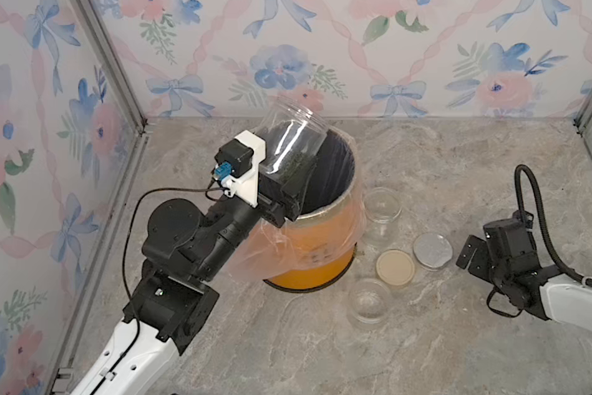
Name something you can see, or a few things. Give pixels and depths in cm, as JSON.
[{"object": "glass jar with tea leaves", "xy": [382, 206], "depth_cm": 94.2}, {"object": "grey metal jar lid", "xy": [432, 251], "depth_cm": 99.0}, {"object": "beige jar lid", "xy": [395, 268], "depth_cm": 95.4}]
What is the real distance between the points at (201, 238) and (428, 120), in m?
0.893
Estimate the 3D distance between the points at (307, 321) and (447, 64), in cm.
68.7
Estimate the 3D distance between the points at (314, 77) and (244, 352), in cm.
65.8
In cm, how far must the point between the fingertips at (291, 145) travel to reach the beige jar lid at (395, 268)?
43.5
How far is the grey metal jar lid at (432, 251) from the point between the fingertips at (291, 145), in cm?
48.9
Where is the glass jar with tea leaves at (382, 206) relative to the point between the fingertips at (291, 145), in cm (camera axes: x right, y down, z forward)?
15.7, 10.8, 30.5
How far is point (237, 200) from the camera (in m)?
0.575
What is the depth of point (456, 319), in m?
0.904
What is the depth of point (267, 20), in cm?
105.0
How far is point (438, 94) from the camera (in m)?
1.234
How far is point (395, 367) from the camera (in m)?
0.845
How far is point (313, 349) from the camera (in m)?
0.868
